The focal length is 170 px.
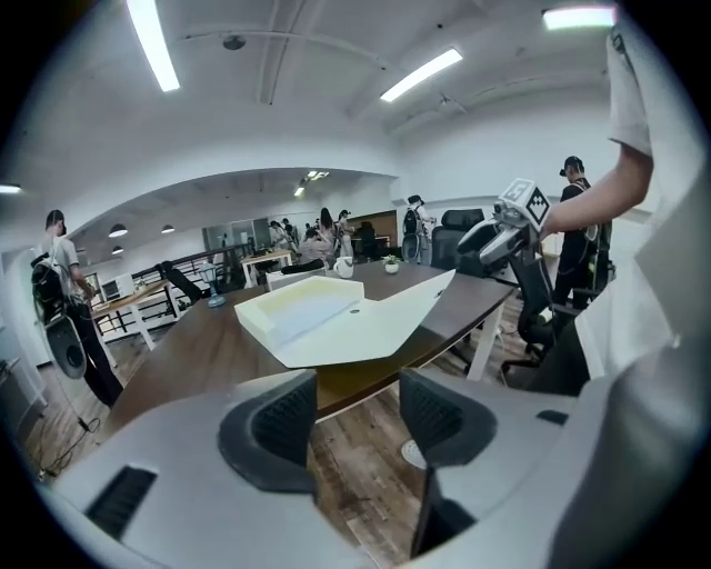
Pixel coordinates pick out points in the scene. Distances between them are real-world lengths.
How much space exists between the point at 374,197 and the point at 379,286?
429.1cm

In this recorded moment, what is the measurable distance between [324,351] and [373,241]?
378.6 centimetres

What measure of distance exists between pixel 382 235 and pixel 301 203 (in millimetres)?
2588

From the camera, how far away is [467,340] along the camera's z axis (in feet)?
4.183

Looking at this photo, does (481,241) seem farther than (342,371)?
Yes

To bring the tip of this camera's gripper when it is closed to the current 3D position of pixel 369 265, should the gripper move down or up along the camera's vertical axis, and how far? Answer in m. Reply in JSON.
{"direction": "up", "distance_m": 0.181}

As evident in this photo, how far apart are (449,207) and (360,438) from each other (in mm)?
3453

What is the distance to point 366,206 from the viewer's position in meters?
4.503

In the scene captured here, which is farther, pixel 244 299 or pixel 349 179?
pixel 349 179

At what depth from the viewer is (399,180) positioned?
3357 mm

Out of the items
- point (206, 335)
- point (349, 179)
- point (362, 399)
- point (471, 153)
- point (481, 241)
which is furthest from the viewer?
point (349, 179)

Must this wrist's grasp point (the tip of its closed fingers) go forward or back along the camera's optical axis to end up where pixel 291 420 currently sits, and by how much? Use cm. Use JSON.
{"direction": "back", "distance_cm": 4.8}

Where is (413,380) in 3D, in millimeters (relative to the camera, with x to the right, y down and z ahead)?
(29, 49, 77)

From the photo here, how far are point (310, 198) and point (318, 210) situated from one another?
1.447 ft

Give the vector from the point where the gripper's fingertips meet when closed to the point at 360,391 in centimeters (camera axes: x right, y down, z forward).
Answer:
(-0.3, 10.5, 11.4)

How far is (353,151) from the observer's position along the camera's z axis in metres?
2.677

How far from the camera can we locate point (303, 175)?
4.296 m

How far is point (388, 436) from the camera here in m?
0.730

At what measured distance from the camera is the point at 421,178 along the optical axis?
291.8 centimetres

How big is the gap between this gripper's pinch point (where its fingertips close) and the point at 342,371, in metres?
0.182

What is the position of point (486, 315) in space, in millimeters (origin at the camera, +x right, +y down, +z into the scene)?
(352, 80, 388)

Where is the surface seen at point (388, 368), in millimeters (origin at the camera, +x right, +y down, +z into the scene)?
(52, 139, 260)

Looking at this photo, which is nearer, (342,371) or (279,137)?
(342,371)

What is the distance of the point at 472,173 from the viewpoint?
6.888 feet

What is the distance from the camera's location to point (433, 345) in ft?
0.978

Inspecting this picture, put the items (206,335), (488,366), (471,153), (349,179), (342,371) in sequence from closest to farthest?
(342,371) → (206,335) → (488,366) → (471,153) → (349,179)

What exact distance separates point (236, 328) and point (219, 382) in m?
0.216
